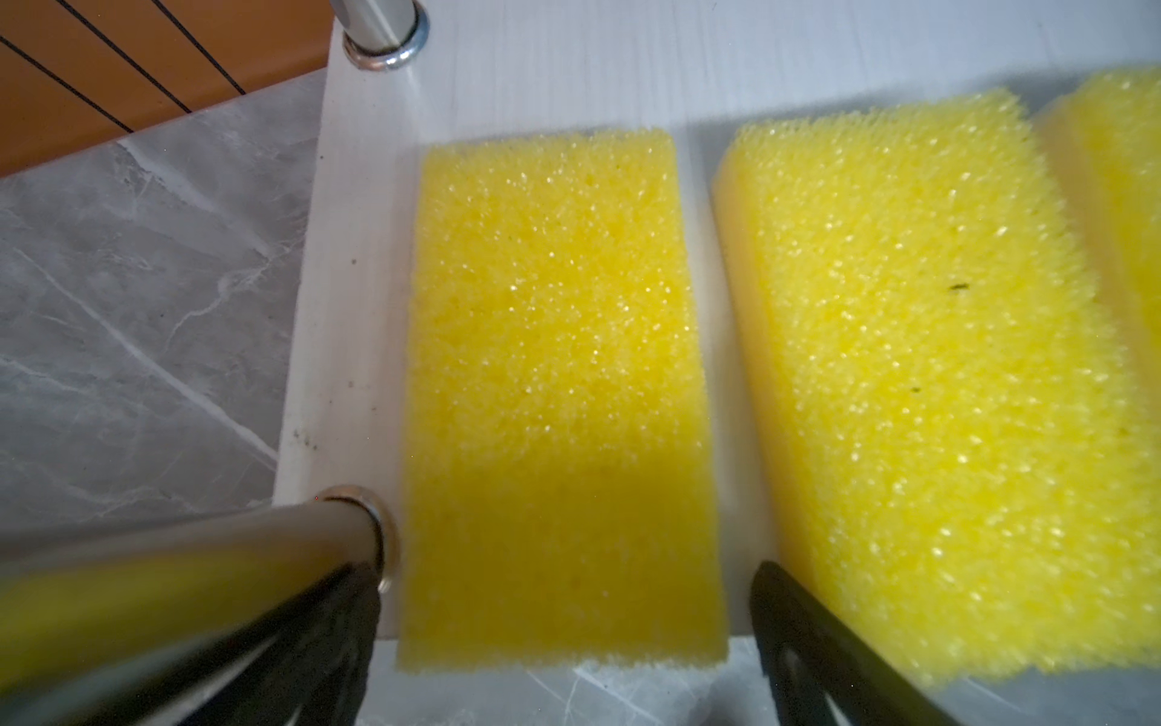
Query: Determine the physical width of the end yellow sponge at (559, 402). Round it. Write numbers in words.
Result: Seven centimetres
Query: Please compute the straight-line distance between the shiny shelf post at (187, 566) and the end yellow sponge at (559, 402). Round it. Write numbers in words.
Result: Six centimetres
